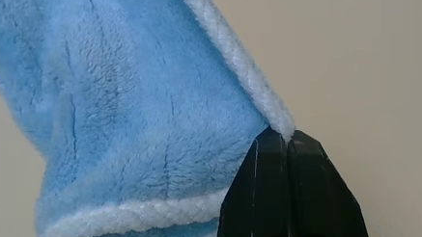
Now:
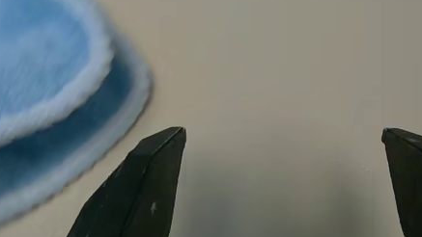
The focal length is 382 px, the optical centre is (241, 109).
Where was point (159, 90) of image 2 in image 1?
hidden
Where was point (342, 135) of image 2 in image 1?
out of view
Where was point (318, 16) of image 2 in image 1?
out of view
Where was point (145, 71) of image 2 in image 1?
hidden
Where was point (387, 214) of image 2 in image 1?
out of view
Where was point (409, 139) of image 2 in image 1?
on the gripper
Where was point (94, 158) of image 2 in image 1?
out of view
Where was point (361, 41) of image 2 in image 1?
out of view
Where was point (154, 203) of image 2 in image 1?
on the gripper
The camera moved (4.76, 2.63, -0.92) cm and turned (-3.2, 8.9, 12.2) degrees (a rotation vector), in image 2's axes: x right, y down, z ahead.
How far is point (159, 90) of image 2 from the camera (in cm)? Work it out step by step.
In image 1: hidden, so can't triangulate
Estimated depth ≈ 19.1 cm
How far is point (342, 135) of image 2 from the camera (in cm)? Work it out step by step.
In image 1: out of view, so can't triangulate
Estimated depth ≈ 21.9 cm
